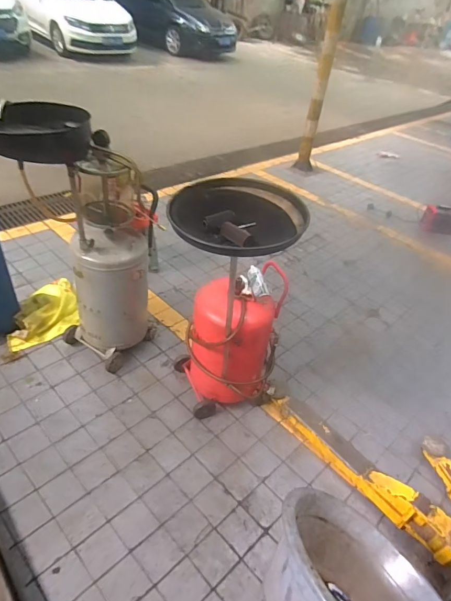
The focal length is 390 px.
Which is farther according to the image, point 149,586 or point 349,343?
point 349,343

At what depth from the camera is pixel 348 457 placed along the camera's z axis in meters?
1.876

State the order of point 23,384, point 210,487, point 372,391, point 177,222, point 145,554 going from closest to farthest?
point 177,222, point 145,554, point 210,487, point 23,384, point 372,391

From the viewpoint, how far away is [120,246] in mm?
1885

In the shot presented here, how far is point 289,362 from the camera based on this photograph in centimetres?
241.6

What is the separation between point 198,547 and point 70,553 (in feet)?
1.592

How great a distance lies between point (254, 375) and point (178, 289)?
109.2 cm

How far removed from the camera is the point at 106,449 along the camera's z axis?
177.8 centimetres

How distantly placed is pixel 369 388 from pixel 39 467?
1809 mm

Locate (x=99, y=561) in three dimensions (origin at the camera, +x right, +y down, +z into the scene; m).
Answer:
(-0.472, 0.982, 1.422)

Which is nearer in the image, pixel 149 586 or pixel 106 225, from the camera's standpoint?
pixel 149 586

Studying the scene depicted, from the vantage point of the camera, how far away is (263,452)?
1872 mm

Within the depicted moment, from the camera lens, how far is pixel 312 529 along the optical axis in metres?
0.900

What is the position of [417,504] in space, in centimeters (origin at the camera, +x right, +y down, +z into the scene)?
(77.3, 82.2, 155.2)

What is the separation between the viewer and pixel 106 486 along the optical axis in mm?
1643

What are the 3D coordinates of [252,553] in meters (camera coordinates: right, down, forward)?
(0.106, 0.991, 1.492)

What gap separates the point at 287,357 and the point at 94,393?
1155 millimetres

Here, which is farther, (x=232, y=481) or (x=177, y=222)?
(x=232, y=481)

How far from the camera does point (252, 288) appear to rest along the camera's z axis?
1.759m

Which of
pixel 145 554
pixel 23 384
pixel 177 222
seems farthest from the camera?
pixel 23 384

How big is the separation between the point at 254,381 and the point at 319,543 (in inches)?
40.50

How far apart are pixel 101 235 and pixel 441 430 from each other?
199.2 centimetres

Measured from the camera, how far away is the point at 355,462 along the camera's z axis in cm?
186.8
